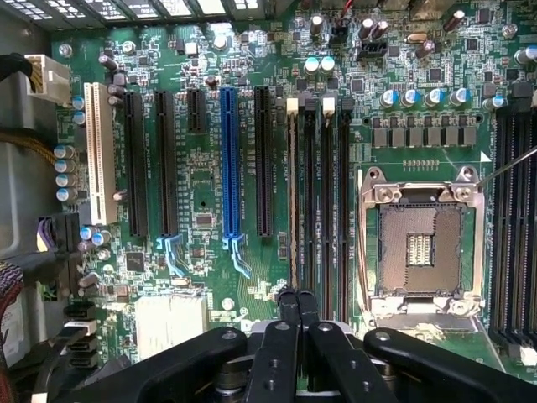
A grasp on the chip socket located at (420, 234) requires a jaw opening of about 5.0 cm.
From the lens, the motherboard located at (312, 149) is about 20.2 cm away.
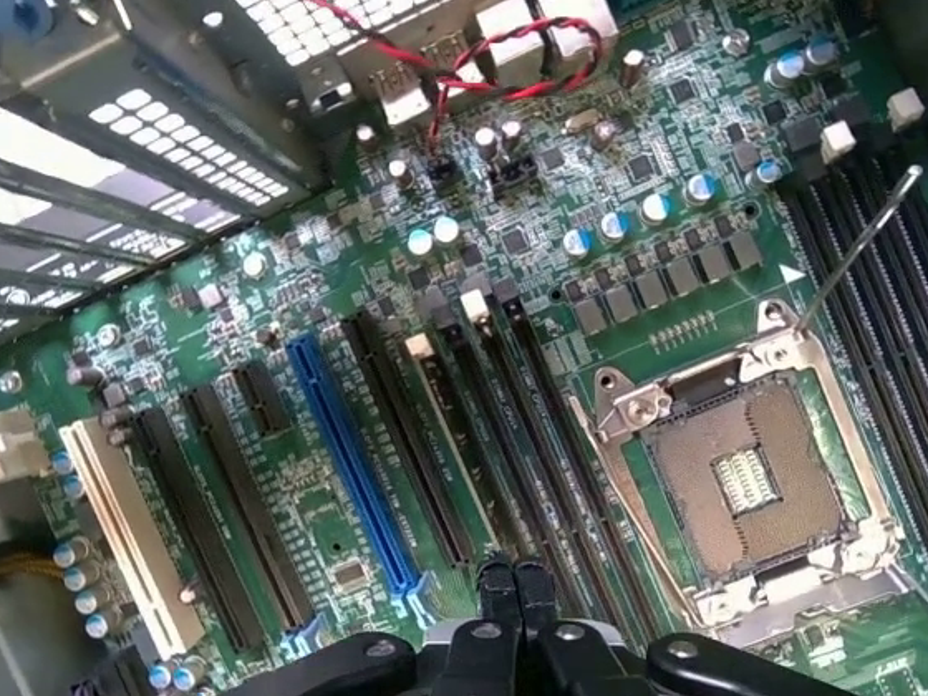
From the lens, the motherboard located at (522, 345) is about 21.0 cm away.
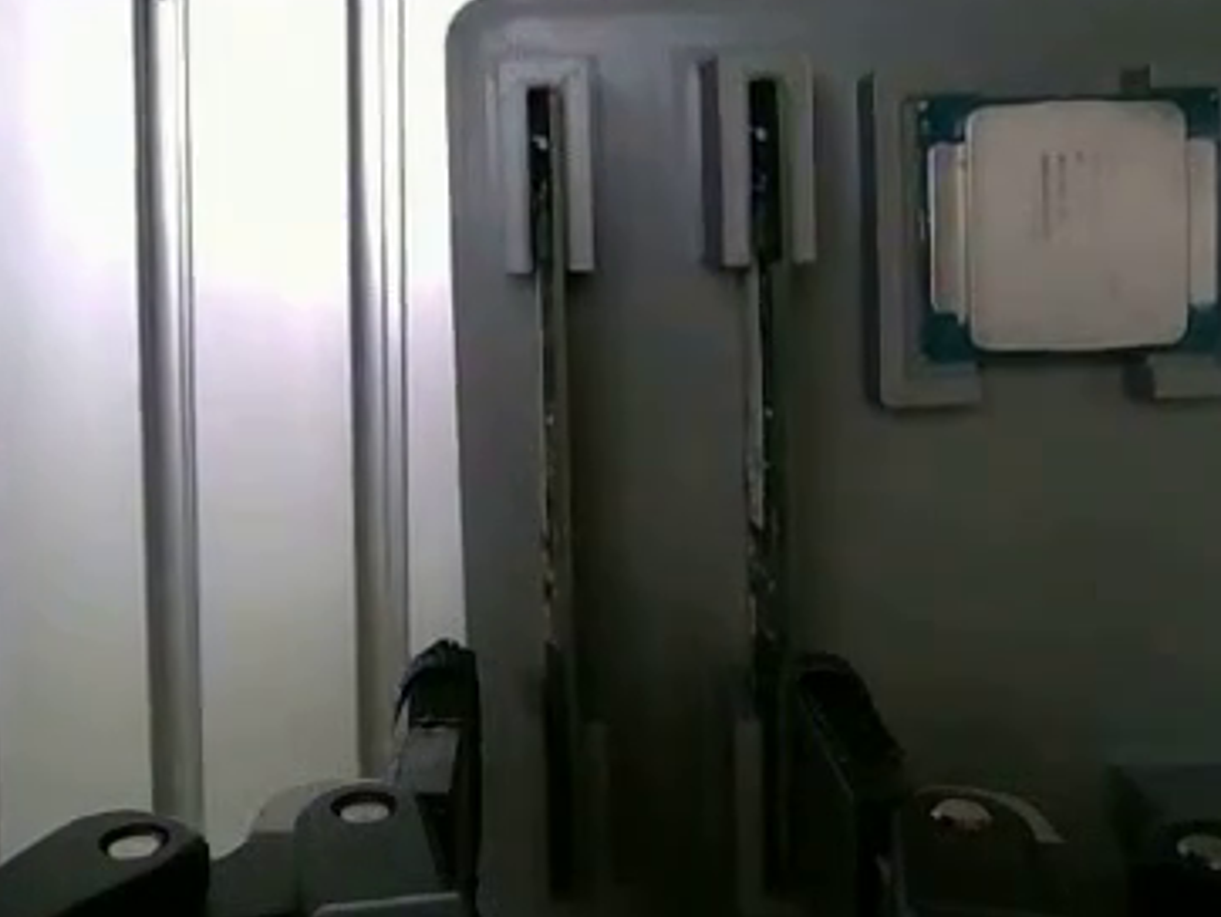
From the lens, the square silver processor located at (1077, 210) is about 22.1 cm away.
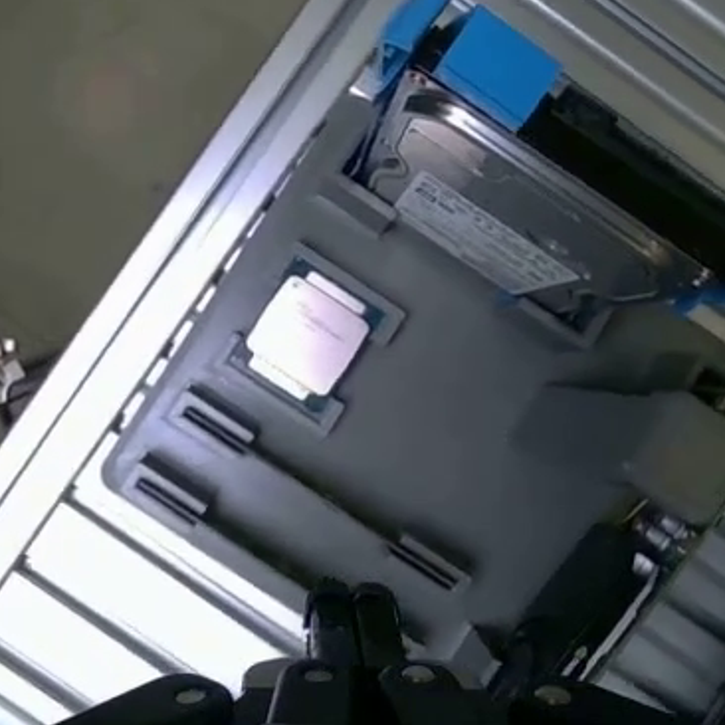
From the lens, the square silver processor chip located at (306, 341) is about 32.8 cm away.
